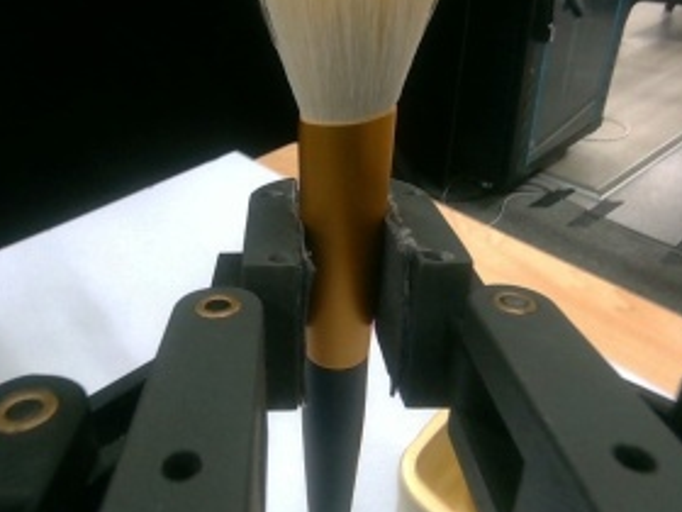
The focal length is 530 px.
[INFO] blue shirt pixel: Not found.
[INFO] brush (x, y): [342, 227]
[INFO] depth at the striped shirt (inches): Can't see any striped shirt.
